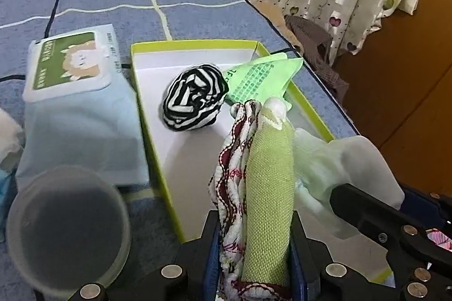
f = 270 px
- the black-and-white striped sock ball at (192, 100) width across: 0.05 meters
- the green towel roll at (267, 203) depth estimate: 0.11 meters
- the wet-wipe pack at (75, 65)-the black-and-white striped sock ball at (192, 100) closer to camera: The wet-wipe pack
